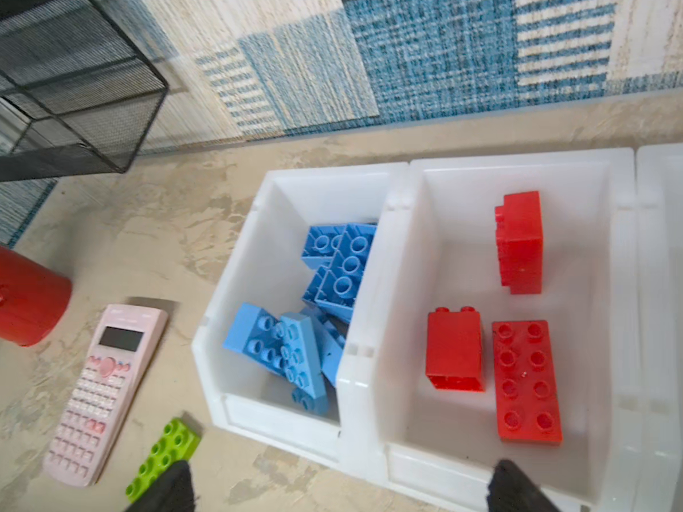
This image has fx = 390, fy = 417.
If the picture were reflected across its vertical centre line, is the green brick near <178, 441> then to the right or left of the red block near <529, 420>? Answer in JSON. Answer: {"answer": "right"}
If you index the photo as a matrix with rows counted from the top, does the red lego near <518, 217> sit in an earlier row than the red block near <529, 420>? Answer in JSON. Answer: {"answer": "yes"}
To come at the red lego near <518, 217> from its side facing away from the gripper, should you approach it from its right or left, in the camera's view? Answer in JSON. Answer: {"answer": "right"}
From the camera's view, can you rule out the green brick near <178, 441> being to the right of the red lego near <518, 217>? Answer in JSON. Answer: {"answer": "yes"}
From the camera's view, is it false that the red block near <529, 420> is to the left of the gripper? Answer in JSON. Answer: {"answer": "yes"}
